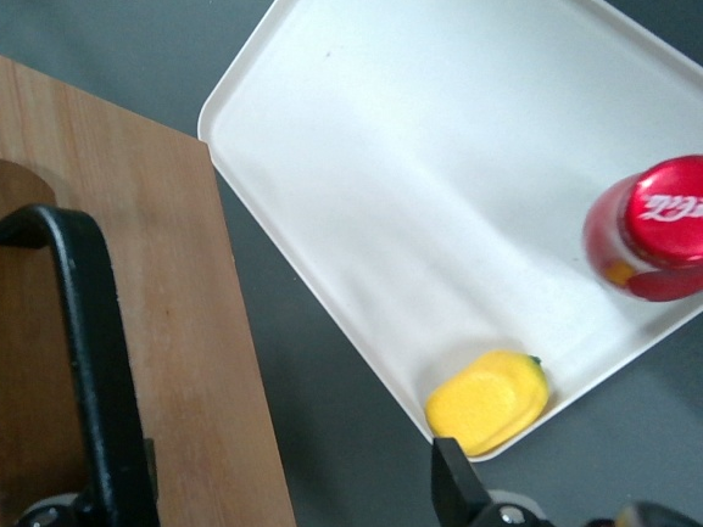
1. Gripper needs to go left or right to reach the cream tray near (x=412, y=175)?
Right.
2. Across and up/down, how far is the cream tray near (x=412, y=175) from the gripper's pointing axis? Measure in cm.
7.8 centimetres to the right / 10.9 centimetres up.
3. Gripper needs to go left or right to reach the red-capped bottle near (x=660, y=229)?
Right.
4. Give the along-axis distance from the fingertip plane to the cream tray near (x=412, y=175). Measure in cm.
~20.8 centimetres.
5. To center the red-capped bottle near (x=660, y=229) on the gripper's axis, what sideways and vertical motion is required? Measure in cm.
14.5 centimetres to the right / 7.1 centimetres up.
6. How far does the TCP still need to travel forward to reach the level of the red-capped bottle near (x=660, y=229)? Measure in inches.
~1.6 inches.
